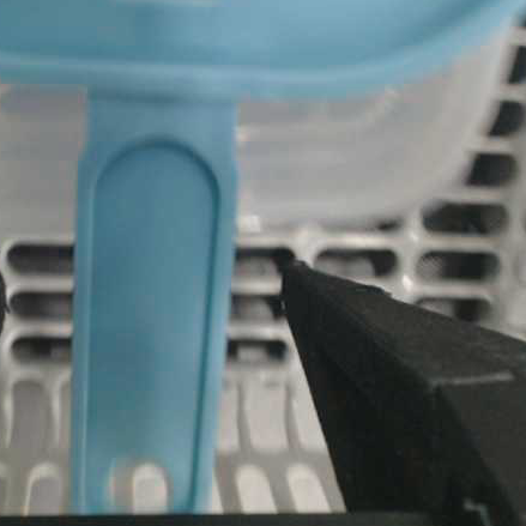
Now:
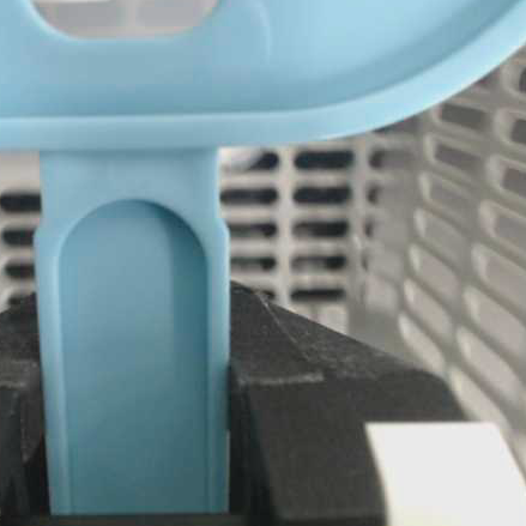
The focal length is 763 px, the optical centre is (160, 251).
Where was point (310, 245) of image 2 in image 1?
[441, 286]
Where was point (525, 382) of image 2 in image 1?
out of view
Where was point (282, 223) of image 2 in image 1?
[405, 255]
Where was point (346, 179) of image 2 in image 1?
[507, 198]
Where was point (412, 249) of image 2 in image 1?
out of view
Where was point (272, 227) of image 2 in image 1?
[388, 257]
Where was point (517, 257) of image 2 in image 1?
out of view
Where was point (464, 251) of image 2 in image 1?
out of view
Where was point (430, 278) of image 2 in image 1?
out of view
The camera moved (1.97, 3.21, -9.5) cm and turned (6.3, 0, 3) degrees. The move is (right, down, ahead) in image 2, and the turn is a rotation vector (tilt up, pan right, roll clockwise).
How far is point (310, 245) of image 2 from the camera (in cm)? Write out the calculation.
In image 1: (441, 286)
Lens distortion: small
With the camera's turn undone = (441, 286) rotated by (-6.3, 0, -3) degrees = (448, 356)
Disparity in x = 448 - 310 = 138 px
Pixels from centre = 448 - 160 = 288 px
Depth = (focal length * move right - pixels from centre * move ahead) / disparity = (763 * 1.97 - 288 * (-9.5)) / 138 = (1503.11 - (-2736)) / 138 = 4239.11 / 138 = 30.7 cm
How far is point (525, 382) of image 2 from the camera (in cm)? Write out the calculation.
In image 1: out of view, so can't triangulate
Depth ~ 21.8 cm
